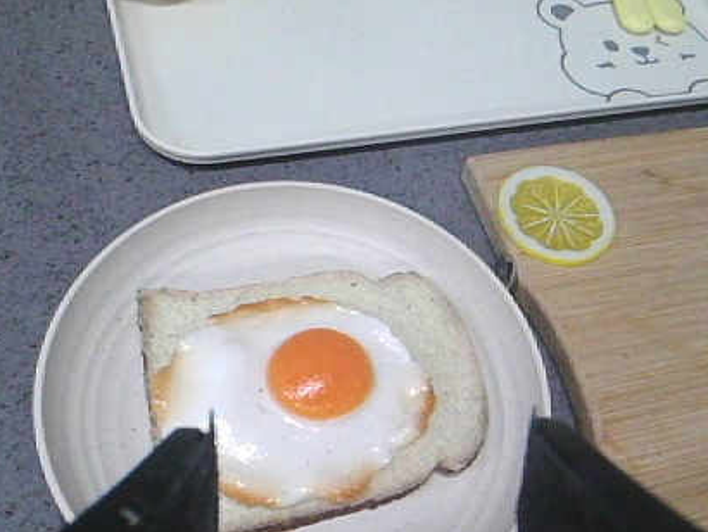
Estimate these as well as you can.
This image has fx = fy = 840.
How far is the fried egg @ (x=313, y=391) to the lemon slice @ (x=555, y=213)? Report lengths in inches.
6.2

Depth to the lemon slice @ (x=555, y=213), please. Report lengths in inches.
16.1

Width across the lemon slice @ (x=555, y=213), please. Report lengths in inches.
2.2

